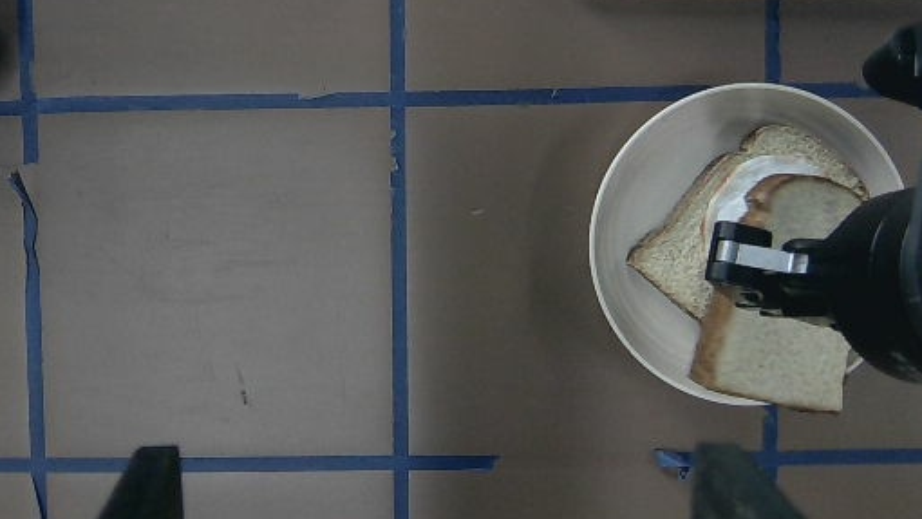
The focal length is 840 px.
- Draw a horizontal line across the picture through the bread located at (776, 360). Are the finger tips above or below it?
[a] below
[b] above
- [a] below
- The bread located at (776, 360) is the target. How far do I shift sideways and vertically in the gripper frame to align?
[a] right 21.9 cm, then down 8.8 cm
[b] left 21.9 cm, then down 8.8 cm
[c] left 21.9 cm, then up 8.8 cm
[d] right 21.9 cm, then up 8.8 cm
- [a] right 21.9 cm, then down 8.8 cm
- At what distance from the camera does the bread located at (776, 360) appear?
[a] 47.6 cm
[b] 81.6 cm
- [a] 47.6 cm
